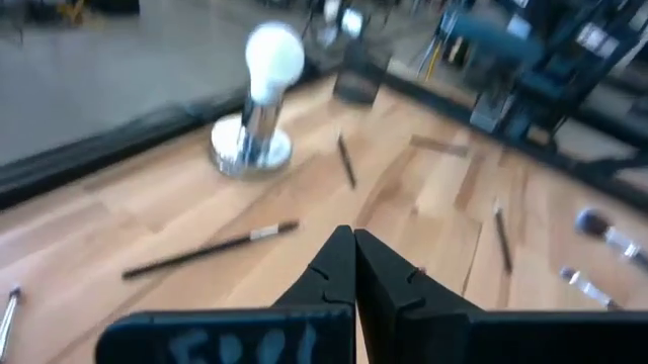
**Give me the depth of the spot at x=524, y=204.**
48.1 centimeters

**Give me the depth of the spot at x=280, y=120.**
48.1 centimeters

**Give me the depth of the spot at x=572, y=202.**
52.0 centimeters

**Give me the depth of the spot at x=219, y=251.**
28.8 centimeters

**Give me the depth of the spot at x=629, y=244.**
46.3 centimeters

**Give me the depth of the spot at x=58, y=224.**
26.6 centimeters

